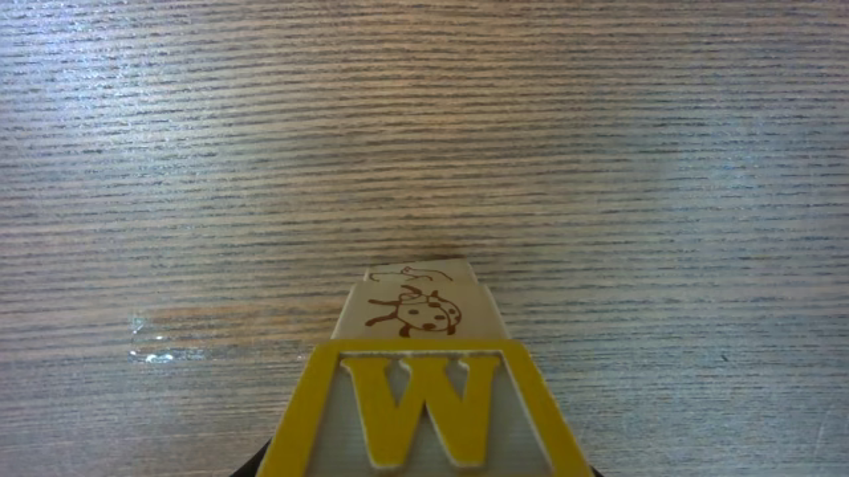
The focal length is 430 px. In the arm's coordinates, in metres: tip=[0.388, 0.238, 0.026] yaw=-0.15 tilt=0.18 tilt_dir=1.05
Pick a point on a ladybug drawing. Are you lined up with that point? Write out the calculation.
Ladybug drawing: at (426, 312)
Where the gripper would land: (412, 322)
Offset right in the picture ≈ 0.002 m
Offset up in the picture ≈ 0.021 m
Picture right, in the arm's axes = (cos(yaw), sin(yaw)) = (cos(-0.15), sin(-0.15)) = (0.989, -0.149)
Picture up, in the arm's axes = (-sin(yaw), cos(yaw)) = (0.149, 0.989)
Move = offset right · picture right + offset up · picture up = 0.002 · (0.989, -0.149) + 0.021 · (0.149, 0.989) = (0.005, 0.020) m
New position = tip + move = (0.388, 0.238) + (0.005, 0.020) = (0.393, 0.258) m
Distance to move = √(0.005² + 0.020²) = 0.021 m
Lined up (within 0.02 m)? 0.021 ≥ 0.02, so no
